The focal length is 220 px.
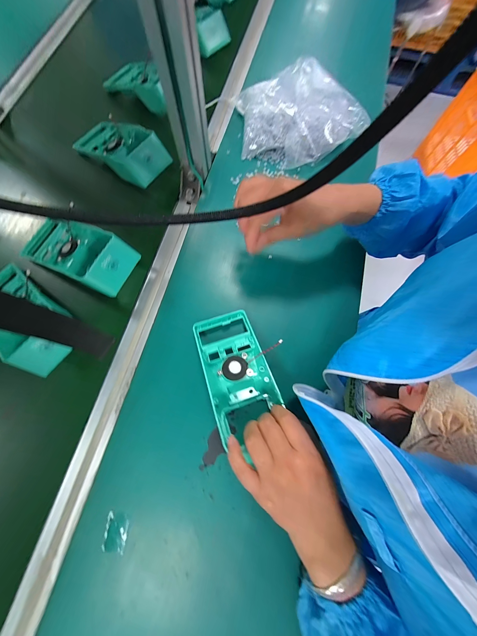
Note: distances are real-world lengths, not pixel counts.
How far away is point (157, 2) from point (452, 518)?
48.4cm

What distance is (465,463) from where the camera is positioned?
0.164 metres

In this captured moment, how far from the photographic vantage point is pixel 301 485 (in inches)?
8.35

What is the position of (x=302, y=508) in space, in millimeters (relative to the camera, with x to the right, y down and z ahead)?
(59, 178, 210)

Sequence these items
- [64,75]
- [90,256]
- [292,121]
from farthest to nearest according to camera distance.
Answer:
1. [64,75]
2. [292,121]
3. [90,256]

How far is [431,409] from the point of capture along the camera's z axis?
18.9 centimetres

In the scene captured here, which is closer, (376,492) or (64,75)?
(376,492)

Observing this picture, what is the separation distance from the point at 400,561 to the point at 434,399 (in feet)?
0.409

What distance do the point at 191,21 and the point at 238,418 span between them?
17.96 inches

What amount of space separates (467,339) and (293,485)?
19.3 centimetres

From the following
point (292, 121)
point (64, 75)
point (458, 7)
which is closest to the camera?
point (292, 121)

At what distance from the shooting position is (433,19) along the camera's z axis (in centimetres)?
106.9

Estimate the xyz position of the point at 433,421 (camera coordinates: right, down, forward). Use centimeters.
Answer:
(16.1, 8.6, 18.5)

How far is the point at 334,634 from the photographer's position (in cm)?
19.4

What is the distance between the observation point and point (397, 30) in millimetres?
1132

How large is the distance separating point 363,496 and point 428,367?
0.119 metres

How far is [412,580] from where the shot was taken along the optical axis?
16.5 cm

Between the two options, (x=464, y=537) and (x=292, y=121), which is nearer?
(x=464, y=537)

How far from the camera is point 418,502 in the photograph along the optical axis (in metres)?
0.150

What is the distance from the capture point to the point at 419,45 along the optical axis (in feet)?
4.463

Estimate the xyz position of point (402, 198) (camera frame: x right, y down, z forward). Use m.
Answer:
(0.192, -0.141, 0.264)

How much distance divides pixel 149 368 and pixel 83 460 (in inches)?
5.25

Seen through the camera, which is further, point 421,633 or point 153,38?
point 153,38
